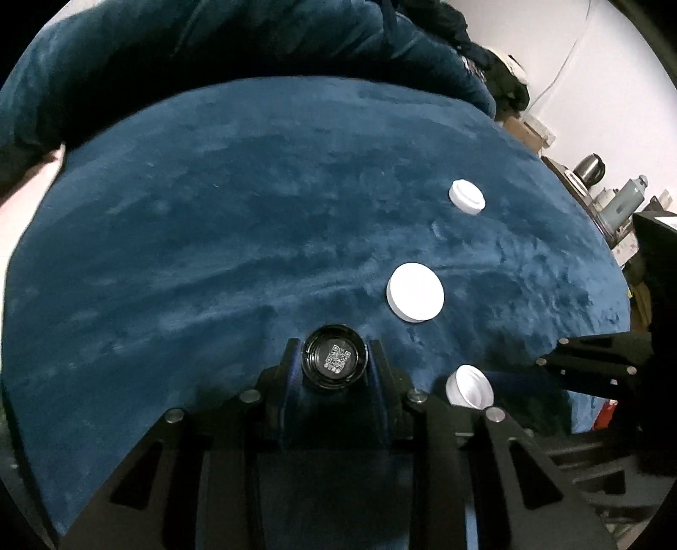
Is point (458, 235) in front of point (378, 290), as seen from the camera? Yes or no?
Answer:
no
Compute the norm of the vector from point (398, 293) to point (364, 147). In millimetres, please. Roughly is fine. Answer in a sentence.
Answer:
Point (364, 147) lies at a distance from point (398, 293) of about 196 mm.
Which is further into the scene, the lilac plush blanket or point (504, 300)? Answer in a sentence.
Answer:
This photo doesn't show any lilac plush blanket.
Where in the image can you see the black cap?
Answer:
(334, 358)
